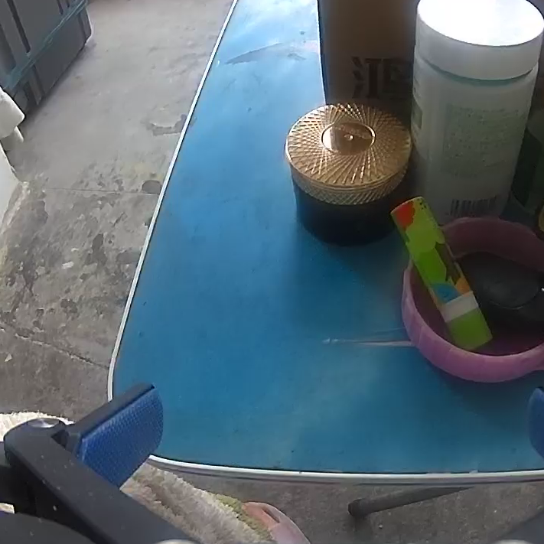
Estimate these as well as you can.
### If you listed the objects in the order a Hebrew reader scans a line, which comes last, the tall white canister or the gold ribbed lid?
the gold ribbed lid

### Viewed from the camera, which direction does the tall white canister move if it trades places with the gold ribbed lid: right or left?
left

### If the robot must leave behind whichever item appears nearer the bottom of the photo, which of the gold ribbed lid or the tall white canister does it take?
the tall white canister

